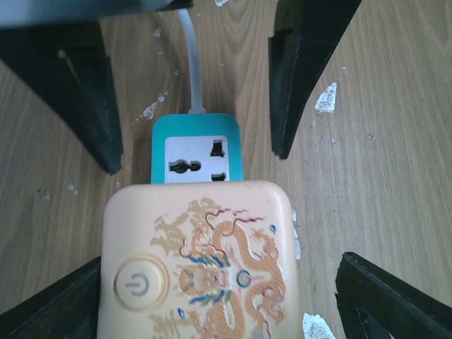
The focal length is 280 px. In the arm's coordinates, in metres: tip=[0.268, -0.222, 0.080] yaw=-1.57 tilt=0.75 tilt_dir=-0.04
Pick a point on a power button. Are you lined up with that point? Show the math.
Power button: at (142, 279)
Where the gripper would land if lowered straight down: (227, 271)
Error right in the picture ≈ -0.023 m
Error up in the picture ≈ -0.001 m
Picture right, in the arm's axes = (cos(yaw), sin(yaw)) = (cos(-1.57), sin(-1.57)) = (0.001, -1.000)
Picture up, in the arm's axes = (-sin(yaw), cos(yaw)) = (1.000, 0.001)
Move = error right · picture right + error up · picture up = -0.023 · (0.001, -1.000) + (-0.001) · (1.000, 0.001) = (-0.001, 0.023) m
Goal = tip + move = (0.268, -0.222) + (-0.001, 0.023) = (0.267, -0.199) m
Distance to move = √((-0.001)² + 0.023²) = 0.023 m
Lined up (within 0.02 m)? 0.023 ≥ 0.02, so no
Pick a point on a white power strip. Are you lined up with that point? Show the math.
White power strip: at (195, 159)
Where the gripper would land if lowered straight down: (227, 271)
Error right in the picture ≈ -0.014 m
Error up in the picture ≈ 0.056 m
Picture right, in the arm's axes = (cos(yaw), sin(yaw)) = (cos(-1.57), sin(-1.57)) = (0.001, -1.000)
Picture up, in the arm's axes = (-sin(yaw), cos(yaw)) = (1.000, 0.001)
Move = error right · picture right + error up · picture up = -0.014 · (0.001, -1.000) + 0.056 · (1.000, 0.001) = (0.056, 0.014) m
Goal = tip + move = (0.268, -0.222) + (0.056, 0.014) = (0.324, -0.208) m
Distance to move = √(0.056² + 0.014²) = 0.058 m
Lined up (within 0.02 m)? 0.058 ≥ 0.02, so no
